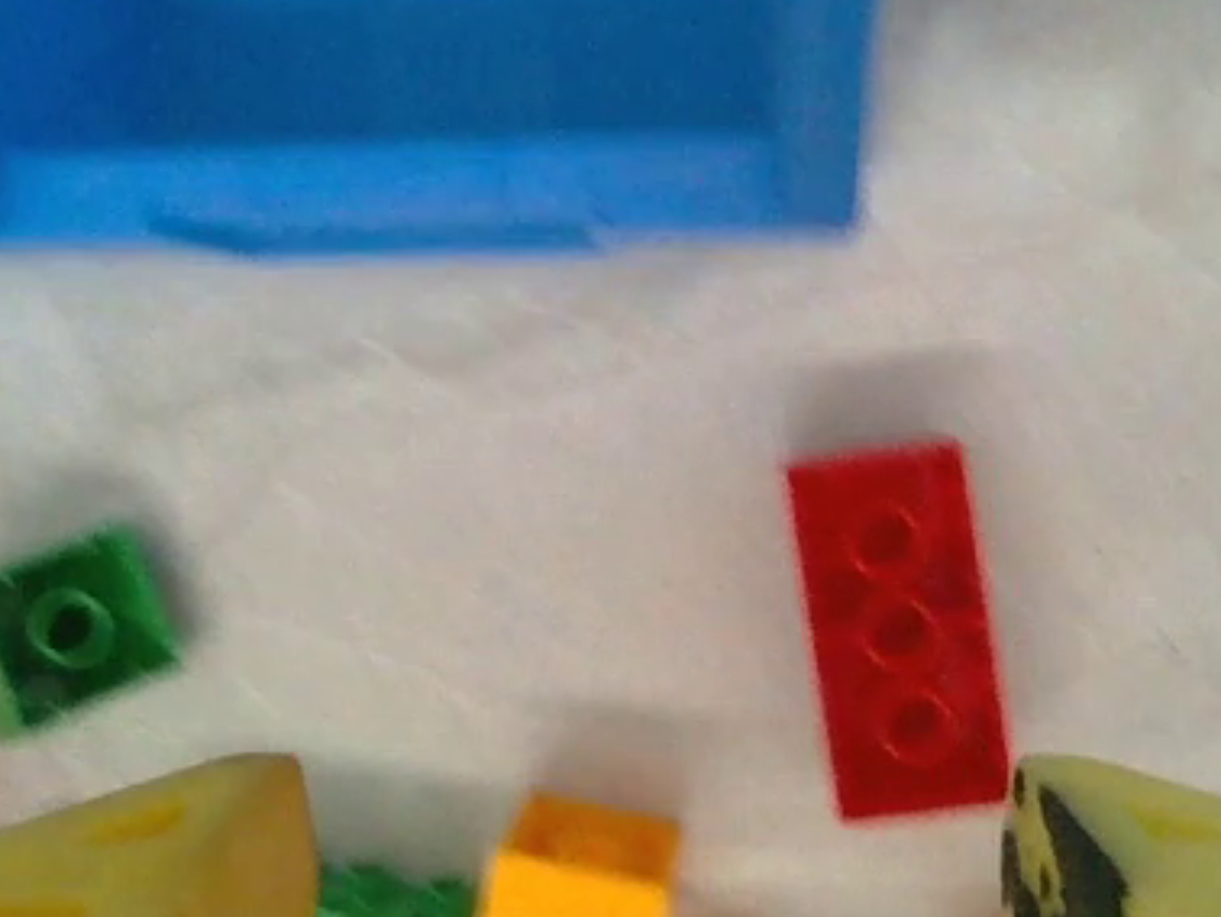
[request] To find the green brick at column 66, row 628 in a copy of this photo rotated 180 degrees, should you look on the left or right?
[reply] right
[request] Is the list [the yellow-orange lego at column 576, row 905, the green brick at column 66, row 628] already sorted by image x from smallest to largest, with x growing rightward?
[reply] no
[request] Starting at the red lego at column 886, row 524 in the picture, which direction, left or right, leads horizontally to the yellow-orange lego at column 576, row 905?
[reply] left
